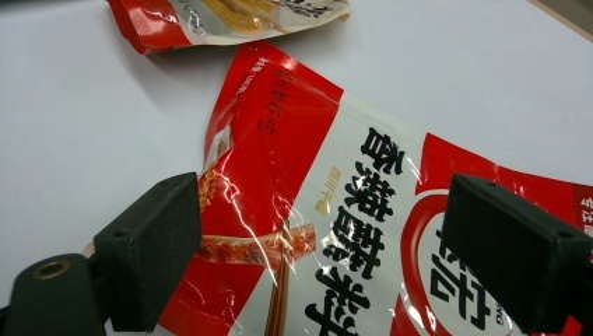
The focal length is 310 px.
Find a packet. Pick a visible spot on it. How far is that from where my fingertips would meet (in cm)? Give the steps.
Where the fingertips would meet: pixel (319, 185), depth ≈ 11.2 cm
Packet: pixel (164, 24), depth ≈ 15.1 cm
Ahead = object depth − fingertip depth = 15.1 − 11.2 = 3.9 cm
Right of the fingertips ≈ -7.5 cm
Down from the fingertips ≈ -7.8 cm
Distance = √(ahead² + right² + down²) = √(3.9² + (-7.5)² + (-7.8)²) = 11.5 cm
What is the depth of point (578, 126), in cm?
23.3
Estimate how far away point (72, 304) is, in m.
0.049
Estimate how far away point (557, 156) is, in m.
0.209
